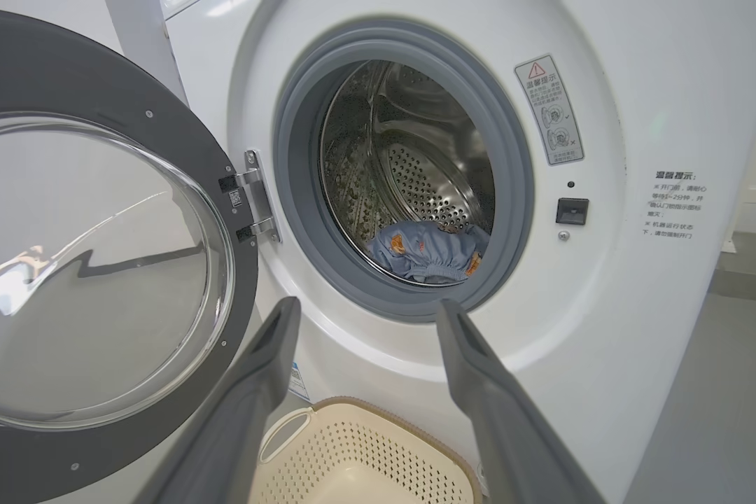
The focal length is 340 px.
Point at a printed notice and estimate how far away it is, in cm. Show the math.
Position in the image: (537, 72)
Edge pixels: (533, 60), (570, 161)
Size in the image = √((570 − 533)² + (161 − 60)²) = 108 px
Physical size ≈ 7.9 cm
Depth = focal length × physical size / size in the image = 340 × 7.9 / 108 = 24.9 cm
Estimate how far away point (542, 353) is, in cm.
32.4
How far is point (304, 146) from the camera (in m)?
0.441
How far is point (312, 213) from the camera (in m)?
0.484
